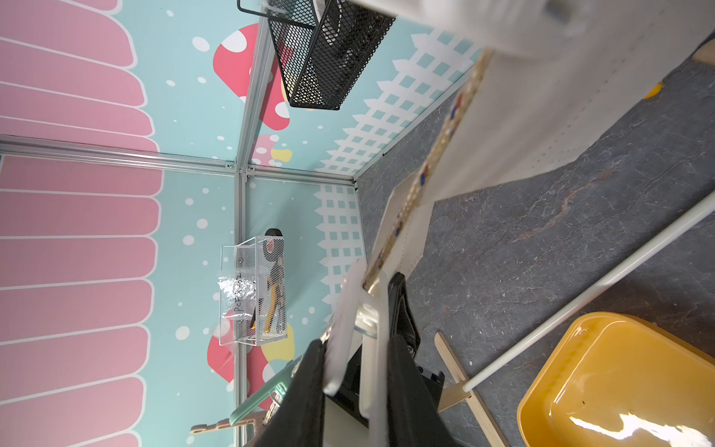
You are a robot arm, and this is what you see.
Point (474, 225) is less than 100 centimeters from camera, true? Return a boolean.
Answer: true
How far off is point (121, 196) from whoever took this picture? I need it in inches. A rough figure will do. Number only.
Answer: 27
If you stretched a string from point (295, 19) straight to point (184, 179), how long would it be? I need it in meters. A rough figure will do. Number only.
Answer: 0.58
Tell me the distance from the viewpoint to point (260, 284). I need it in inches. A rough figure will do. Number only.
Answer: 25
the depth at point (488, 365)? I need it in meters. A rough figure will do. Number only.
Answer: 0.48
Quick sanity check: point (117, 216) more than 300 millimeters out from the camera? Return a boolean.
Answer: true
